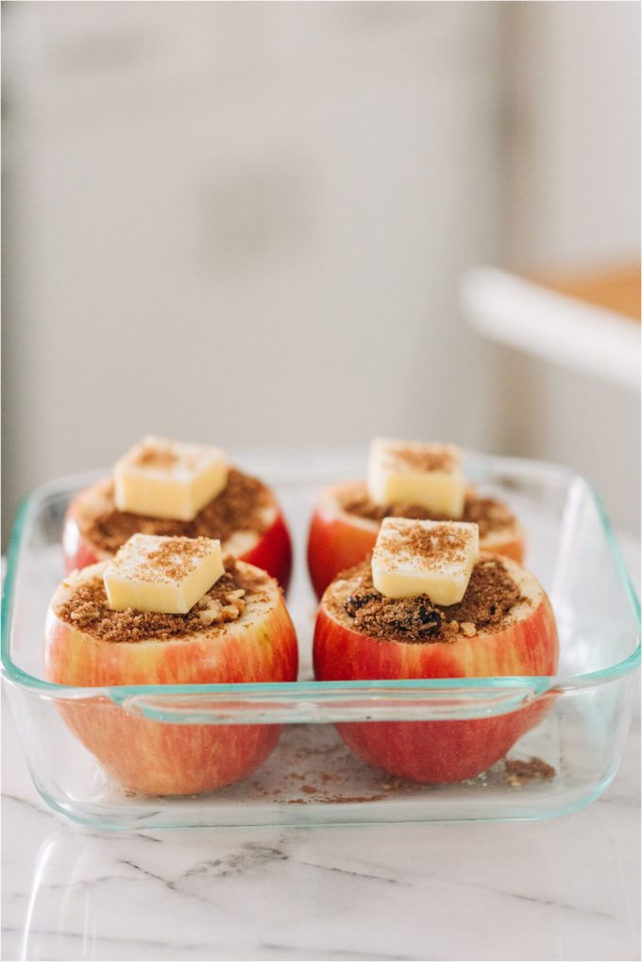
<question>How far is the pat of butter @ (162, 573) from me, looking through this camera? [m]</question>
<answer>0.56 m</answer>
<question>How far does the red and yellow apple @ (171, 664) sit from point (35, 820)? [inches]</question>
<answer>3 in</answer>
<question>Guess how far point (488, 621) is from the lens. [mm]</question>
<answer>565 mm</answer>
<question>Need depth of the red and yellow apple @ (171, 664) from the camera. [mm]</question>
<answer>545 mm</answer>
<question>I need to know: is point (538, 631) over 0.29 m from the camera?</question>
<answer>yep</answer>
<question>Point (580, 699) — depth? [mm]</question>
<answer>541 mm</answer>
